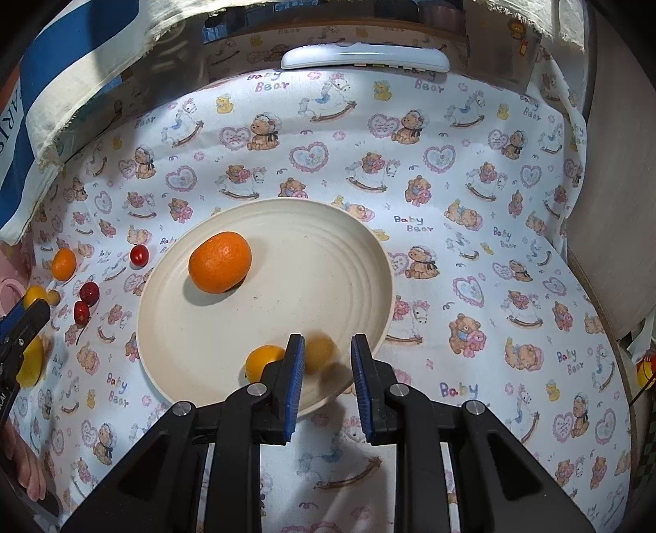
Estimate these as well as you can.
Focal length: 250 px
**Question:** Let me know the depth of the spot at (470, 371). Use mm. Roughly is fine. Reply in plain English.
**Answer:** Close to 140 millimeters.

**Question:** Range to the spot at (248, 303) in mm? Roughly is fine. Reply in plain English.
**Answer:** Around 180 millimeters.

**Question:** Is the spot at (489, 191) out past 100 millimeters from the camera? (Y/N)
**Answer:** Y

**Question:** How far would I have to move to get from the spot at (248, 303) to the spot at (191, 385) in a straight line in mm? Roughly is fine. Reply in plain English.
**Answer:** I'd say 74 millimeters.

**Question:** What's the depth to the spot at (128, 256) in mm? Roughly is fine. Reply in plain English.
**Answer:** Its depth is about 239 millimeters.

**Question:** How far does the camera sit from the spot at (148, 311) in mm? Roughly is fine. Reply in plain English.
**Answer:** 160 millimeters.

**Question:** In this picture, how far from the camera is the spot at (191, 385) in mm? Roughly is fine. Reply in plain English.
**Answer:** It's about 135 millimeters away.

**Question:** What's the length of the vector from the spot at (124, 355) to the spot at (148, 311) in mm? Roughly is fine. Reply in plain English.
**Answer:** approx 55 millimeters

